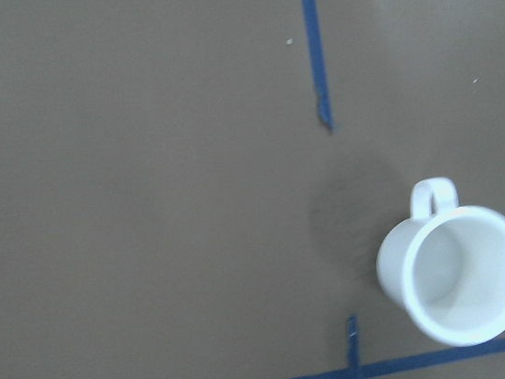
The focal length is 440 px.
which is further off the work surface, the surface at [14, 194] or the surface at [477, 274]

the surface at [477, 274]

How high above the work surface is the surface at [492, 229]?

~4.3 cm

